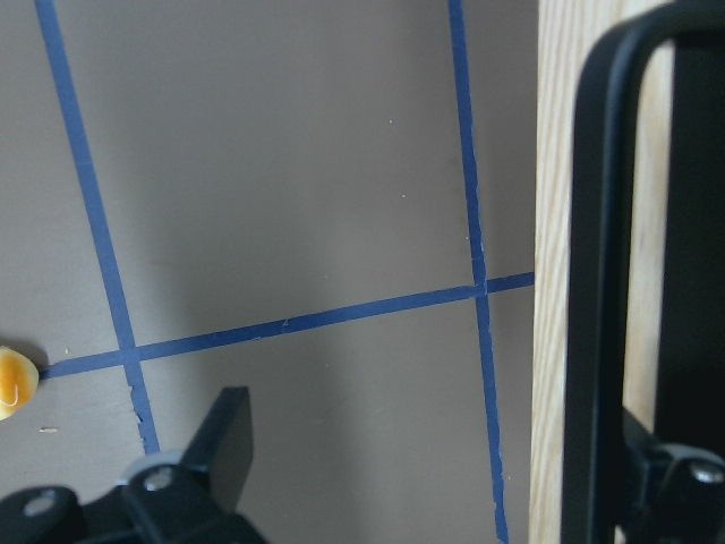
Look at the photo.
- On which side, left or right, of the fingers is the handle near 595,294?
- Right for the handle near 595,294.
